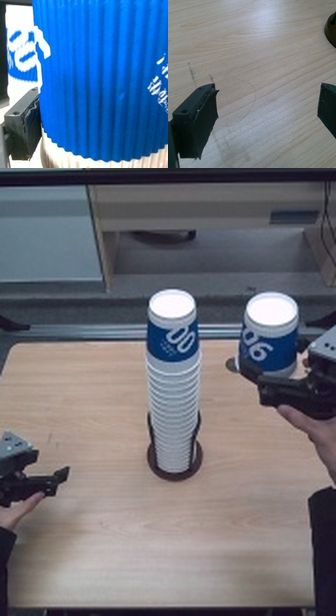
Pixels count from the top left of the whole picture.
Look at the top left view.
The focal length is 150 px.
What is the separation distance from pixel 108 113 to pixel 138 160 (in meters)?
0.025

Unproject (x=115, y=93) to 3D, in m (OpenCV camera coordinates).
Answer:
(0.011, 0.003, 0.053)

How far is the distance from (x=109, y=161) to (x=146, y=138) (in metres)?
0.017

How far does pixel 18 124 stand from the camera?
67 mm

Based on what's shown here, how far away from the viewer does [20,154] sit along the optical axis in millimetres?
72

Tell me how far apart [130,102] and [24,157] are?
5.6cm

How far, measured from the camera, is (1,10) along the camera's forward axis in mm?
1176

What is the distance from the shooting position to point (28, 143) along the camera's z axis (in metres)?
0.072

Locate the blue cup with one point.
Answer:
(107, 80)

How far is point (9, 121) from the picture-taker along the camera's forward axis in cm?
6.7

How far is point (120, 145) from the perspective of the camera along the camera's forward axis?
59 mm

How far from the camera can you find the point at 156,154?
0.207ft

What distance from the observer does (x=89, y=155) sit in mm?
61

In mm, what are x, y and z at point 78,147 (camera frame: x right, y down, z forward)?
(-2, 26, 62)
